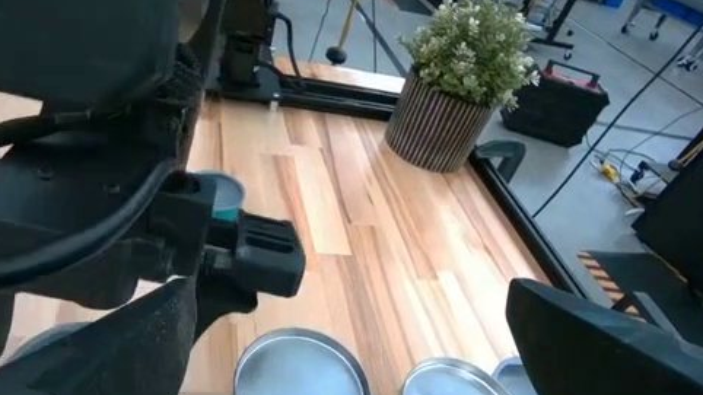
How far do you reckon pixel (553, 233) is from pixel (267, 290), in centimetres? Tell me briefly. Straight-line distance, pixel (553, 233) to pixel (267, 290): 232.2 centimetres.
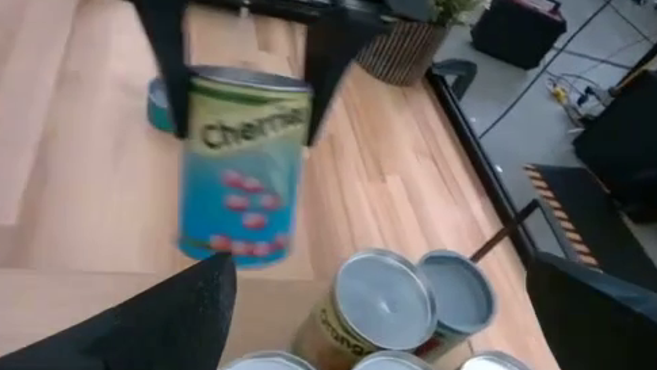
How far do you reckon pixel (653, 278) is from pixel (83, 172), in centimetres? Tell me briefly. Straight-line distance, pixel (653, 278) to pixel (83, 172): 241.8 centimetres.
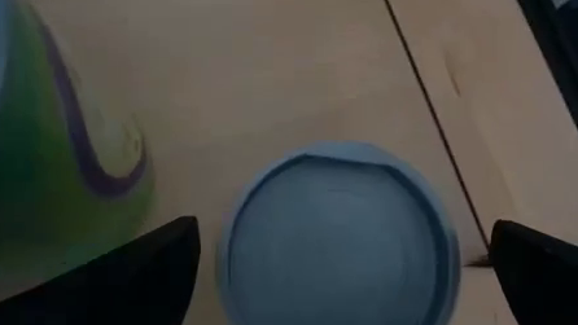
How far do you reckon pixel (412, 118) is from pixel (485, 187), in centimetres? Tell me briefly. Straight-line distance, pixel (412, 118) to pixel (485, 187): 5.0 centimetres.
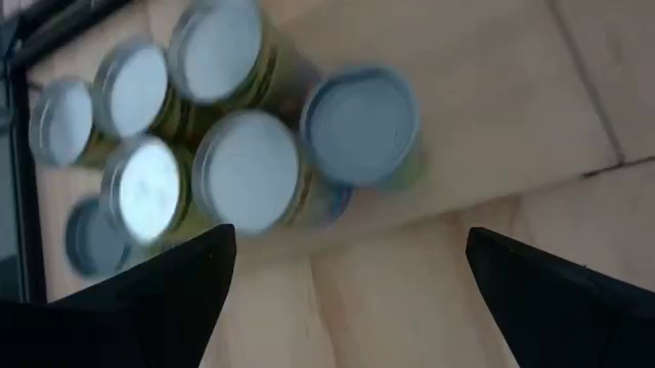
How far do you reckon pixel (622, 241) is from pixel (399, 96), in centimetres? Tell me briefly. Straight-line distance, pixel (622, 241) to pixel (399, 96): 20.8 centimetres.
